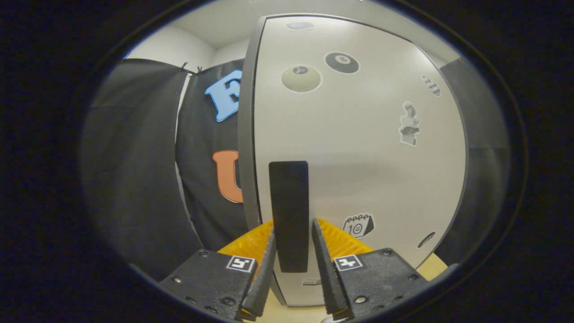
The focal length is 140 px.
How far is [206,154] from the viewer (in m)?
0.69

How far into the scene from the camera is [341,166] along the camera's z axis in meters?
0.15

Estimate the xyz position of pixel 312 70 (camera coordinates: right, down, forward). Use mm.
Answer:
(28, -138, 147)

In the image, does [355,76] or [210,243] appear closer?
[355,76]

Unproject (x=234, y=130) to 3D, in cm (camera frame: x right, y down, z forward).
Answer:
(-29.8, -19.6, 69.9)

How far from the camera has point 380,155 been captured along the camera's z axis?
0.483ft

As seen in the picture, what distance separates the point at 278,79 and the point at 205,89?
92.0 cm

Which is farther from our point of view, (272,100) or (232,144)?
(232,144)

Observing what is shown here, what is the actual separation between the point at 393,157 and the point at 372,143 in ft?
0.12

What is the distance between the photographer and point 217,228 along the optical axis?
2.215ft

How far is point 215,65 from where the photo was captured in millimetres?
719

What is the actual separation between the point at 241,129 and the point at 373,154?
156 millimetres

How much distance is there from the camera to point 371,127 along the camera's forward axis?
145 millimetres

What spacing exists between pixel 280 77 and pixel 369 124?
128 mm

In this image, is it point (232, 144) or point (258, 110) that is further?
point (232, 144)

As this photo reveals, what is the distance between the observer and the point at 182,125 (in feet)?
2.25

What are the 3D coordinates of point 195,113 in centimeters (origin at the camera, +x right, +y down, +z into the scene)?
(-60.2, -36.1, 70.5)

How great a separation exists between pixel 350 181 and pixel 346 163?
0.076ft

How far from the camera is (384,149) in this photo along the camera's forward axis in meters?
0.15

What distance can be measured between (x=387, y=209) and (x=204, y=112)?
965 mm

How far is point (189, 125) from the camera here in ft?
2.27
